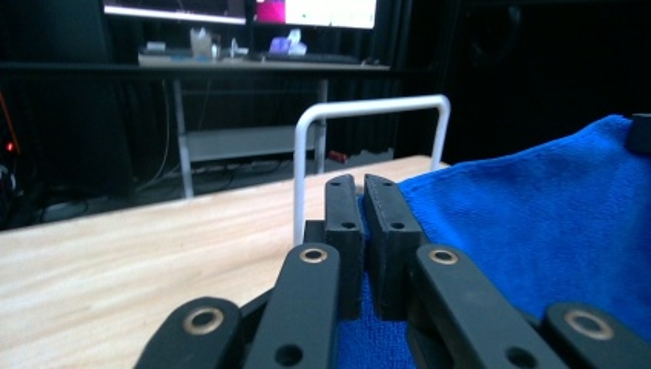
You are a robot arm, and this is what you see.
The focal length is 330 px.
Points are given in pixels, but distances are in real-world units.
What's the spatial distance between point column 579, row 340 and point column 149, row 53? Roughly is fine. approximately 1.5m
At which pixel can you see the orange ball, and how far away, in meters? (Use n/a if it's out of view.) n/a
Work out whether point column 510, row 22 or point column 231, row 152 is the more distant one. point column 231, row 152
